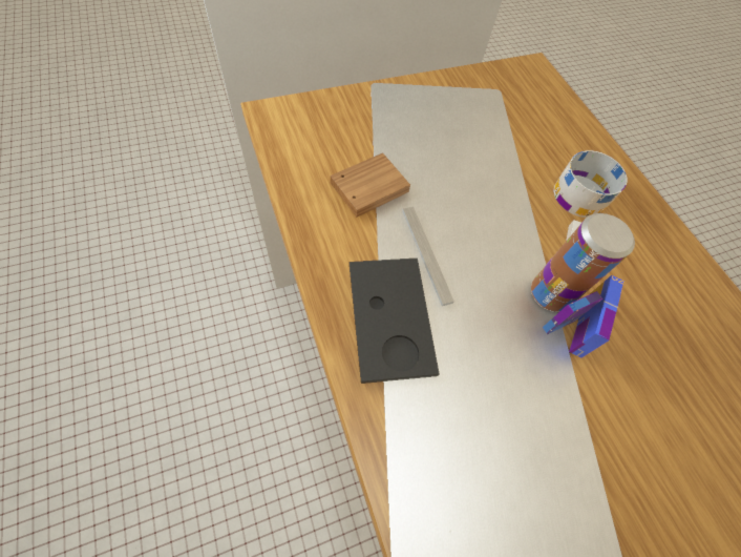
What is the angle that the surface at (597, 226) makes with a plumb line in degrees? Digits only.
90

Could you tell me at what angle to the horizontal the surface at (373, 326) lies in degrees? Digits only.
0

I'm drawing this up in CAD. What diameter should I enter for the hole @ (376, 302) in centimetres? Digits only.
1.7

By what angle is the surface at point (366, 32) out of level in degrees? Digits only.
90

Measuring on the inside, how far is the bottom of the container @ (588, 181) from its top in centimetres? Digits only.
4.8

